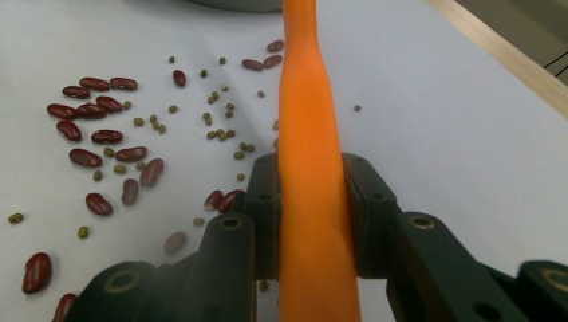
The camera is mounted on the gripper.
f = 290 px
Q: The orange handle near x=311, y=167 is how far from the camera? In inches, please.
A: 3.4
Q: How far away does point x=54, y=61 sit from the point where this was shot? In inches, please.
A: 7.4
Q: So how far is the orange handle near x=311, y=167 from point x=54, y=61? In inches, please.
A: 7.9
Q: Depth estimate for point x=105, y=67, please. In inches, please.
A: 7.6
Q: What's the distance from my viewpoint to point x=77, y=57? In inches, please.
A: 7.6
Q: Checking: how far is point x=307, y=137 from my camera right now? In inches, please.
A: 3.5
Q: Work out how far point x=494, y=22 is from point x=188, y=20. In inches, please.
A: 55.8
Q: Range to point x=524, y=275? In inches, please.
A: 2.2
